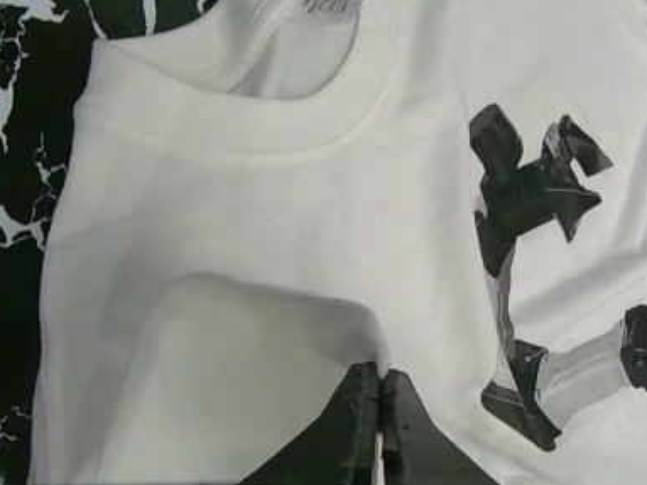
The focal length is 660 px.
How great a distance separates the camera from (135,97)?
25.2cm

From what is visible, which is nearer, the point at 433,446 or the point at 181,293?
the point at 433,446

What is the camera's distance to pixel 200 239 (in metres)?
0.264

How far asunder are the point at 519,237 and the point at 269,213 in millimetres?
161

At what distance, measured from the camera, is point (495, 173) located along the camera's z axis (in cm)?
36.3

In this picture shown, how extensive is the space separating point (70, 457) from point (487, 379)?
204 millimetres

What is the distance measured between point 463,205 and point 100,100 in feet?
0.578

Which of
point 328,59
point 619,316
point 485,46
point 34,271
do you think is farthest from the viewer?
point 619,316

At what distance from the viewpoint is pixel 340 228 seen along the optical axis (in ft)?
0.982

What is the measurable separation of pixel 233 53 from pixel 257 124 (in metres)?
0.030

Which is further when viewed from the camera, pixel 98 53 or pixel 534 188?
pixel 534 188

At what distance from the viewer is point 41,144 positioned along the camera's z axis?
9.37 inches

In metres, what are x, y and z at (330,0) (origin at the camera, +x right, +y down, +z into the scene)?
(0.004, -0.108, 0.306)

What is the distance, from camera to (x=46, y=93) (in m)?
0.241

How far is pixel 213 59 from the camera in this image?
0.898 feet

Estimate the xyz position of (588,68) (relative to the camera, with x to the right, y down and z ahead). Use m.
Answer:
(0.174, -0.114, 0.425)

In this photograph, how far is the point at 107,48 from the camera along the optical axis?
249mm
